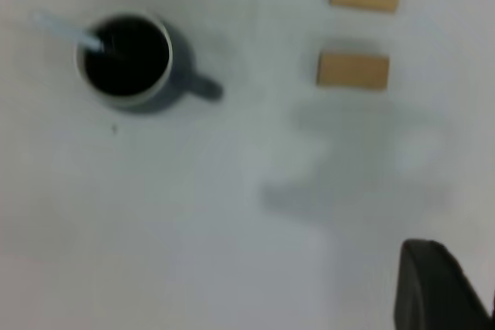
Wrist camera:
- width (the block near (356, 70)): 3 cm.
- length of the block near (356, 70): 6 cm.
